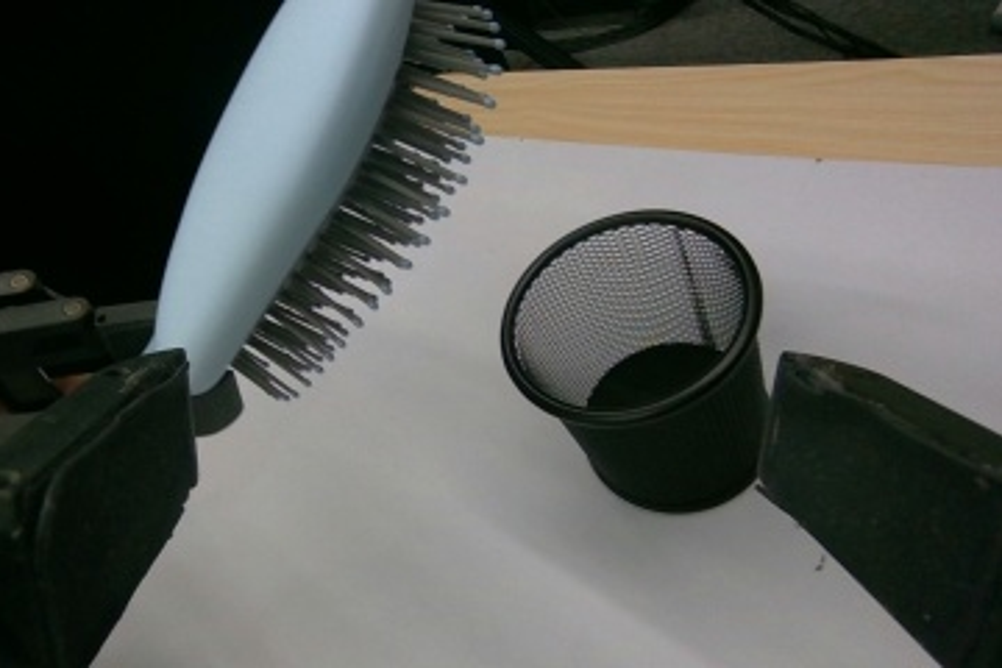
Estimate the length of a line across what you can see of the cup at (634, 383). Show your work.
Real size ≈ 12.4 cm
Edge pixels: (626, 214), (641, 505)
Size in pixels = √((641 - 626)² + (505 - 214)²) = 291 px
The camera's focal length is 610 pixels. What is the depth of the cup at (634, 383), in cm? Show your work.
Distance = focal length · real size / size in pixels = 610 · 12.4 / 291 = 26.0 cm
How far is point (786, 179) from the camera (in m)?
0.318
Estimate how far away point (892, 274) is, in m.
0.265
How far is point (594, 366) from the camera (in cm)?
29.3
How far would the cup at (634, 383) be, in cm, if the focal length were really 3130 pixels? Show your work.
Distance = focal length · real size / size in pixels = 3130 · 12.4 / 291 = 133.4 cm
